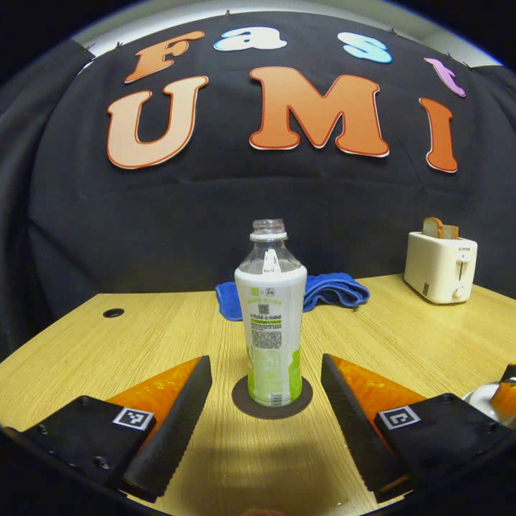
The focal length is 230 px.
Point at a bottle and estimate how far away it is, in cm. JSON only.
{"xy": [271, 315], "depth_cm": 16.6}
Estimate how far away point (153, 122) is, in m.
0.451
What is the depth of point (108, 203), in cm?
49.1
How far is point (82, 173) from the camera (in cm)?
46.5
